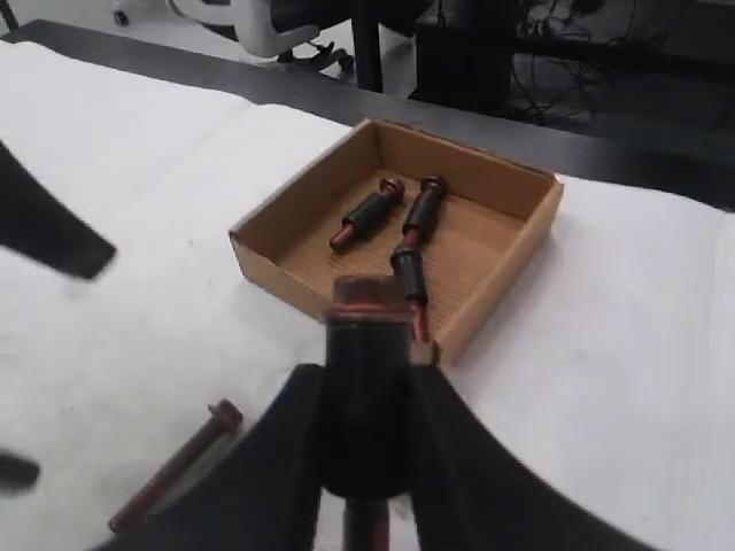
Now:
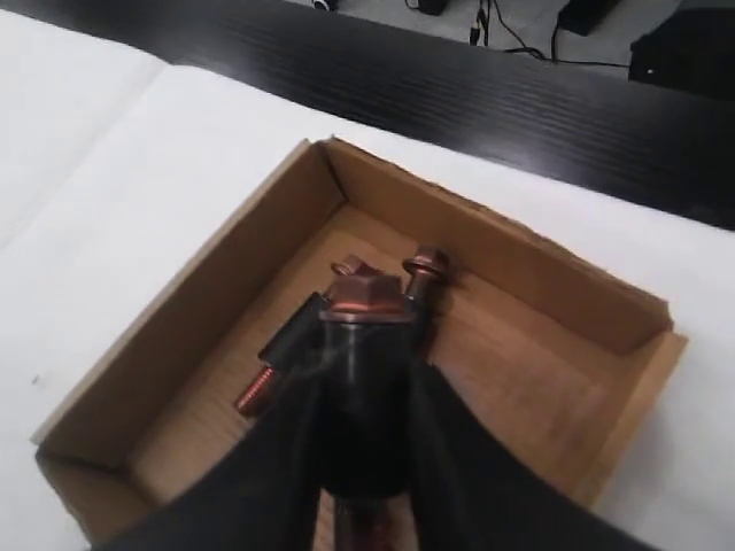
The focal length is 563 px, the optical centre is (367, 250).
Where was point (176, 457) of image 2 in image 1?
[295, 271]
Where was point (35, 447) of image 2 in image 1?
[192, 272]
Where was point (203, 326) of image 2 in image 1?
[316, 203]
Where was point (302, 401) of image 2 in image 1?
on the gripper
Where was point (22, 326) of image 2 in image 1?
[172, 218]
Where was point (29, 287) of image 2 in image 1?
[174, 200]
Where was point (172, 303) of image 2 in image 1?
[307, 178]
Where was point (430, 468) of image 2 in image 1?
on the gripper
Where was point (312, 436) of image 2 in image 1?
on the gripper
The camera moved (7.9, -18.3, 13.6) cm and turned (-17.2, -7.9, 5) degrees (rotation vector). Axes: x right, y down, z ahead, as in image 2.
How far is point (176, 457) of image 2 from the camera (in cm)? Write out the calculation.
Same point in image 1: (295, 271)
Lens distortion: small
Corrected for the turn = (295, 271) rotated by (17.2, 7.9, -5) degrees = (367, 102)
Disparity in y = 102 - 457 = -355 px
Pixels from centre = 102 - 250 = -148 px
Depth = (focal length * move down - pixels from centre * move ahead) / disparity = (563 * (-18.3) - (-148) * 13.6) / (-355) = (-10302.9 - (-2012.8)) / (-355) = -8290.1 / (-355) = 23.4 cm
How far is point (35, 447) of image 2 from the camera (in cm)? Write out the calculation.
Same point in image 1: (192, 272)
Lens distortion: small
Corrected for the turn = (192, 272) rotated by (17.2, 7.9, -5) degrees = (266, 114)
Disparity in y = 114 - 447 = -333 px
Pixels from centre = 114 - 250 = -136 px
Depth = (focal length * move down - pixels from centre * move ahead) / disparity = (563 * (-18.3) - (-136) * 13.6) / (-333) = (-10302.9 - (-1849.6)) / (-333) = -8453.3 / (-333) = 25.4 cm
